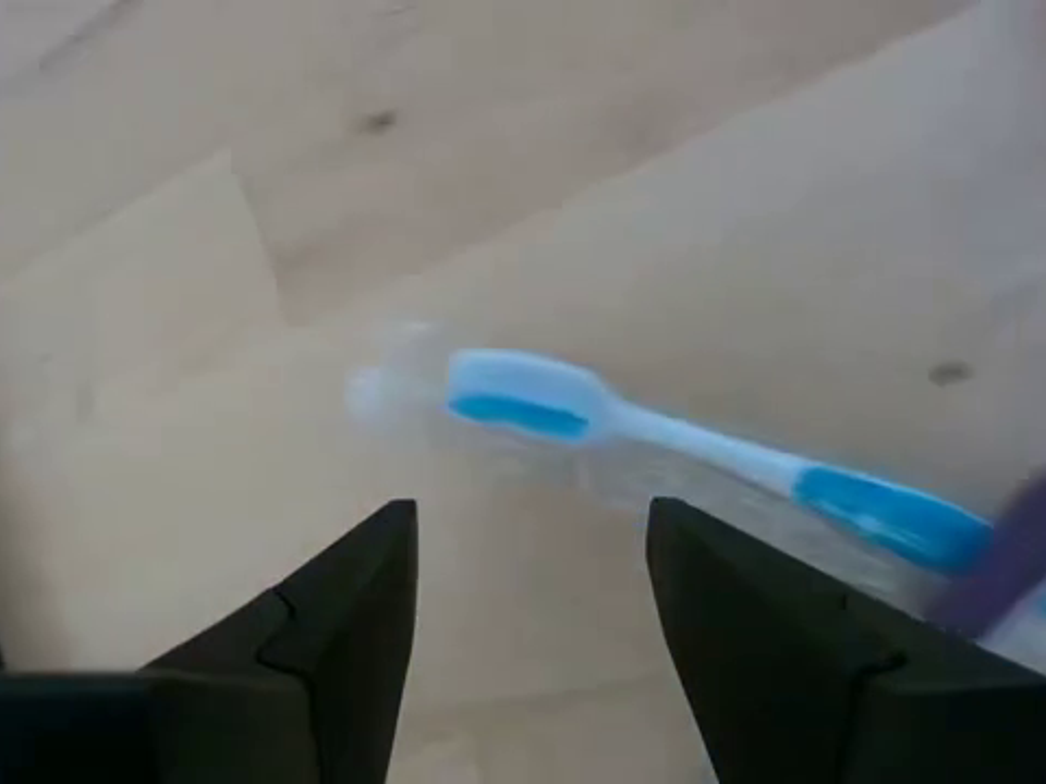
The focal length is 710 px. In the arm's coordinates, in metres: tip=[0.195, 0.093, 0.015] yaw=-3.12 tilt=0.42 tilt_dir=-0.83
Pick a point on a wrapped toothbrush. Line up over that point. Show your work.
Wrapped toothbrush: at (698, 456)
Going straight down, the gripper lands at: (559, 489)
Offset right in the image ~ 0.025 m
Offset up in the image ~ 0.007 m
Image right, in the arm's axes = (cos(yaw), sin(yaw)) = (cos(-3.12), sin(-3.12)) = (-1.000, -0.022)
Image up, in the arm's axes = (-sin(yaw), cos(yaw)) = (0.022, -1.000)
Move = offset right * image right + offset up * image up = 0.025 * (-1.000, -0.022) + 0.007 * (0.022, -1.000) = (-0.025, -0.008) m
Goal = tip + move = (0.195, 0.093) + (-0.025, -0.008) = (0.170, 0.085) m
Distance to move = sqrt((-0.025)**2 + (-0.008)**2) = 0.026 m
Already lined up (within 0.02 m)? 0.026 >= 0.02, so no
